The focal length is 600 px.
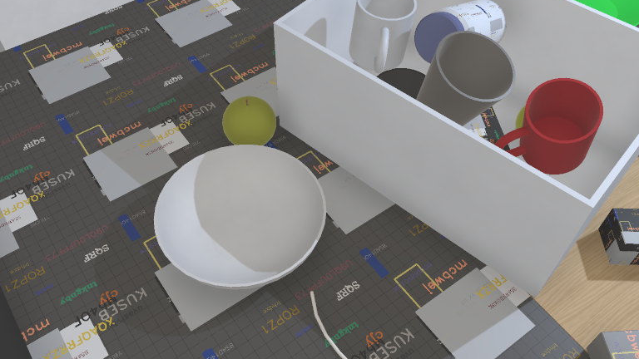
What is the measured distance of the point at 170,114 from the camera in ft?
2.683

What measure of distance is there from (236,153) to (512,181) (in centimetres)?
31.9

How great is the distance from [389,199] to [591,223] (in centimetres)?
23.6

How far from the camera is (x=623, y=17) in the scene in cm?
94.0

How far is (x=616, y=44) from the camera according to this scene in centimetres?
69.2

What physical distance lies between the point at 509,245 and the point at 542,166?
0.342 ft

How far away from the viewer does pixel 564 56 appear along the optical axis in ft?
2.453

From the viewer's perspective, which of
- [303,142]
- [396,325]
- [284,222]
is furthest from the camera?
[303,142]

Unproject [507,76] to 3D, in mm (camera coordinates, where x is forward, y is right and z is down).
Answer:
(634, 197, -109)

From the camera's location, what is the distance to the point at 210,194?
2.356ft

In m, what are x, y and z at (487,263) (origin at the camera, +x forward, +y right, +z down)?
(0.677, 0.188, 0.094)

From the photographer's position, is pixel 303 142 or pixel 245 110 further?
pixel 303 142

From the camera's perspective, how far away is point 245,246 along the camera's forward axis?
687 millimetres

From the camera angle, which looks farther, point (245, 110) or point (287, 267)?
point (245, 110)

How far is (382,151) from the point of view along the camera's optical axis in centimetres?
68.2

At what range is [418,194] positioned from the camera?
27.00 inches

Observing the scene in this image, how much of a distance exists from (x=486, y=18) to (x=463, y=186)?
21.5cm
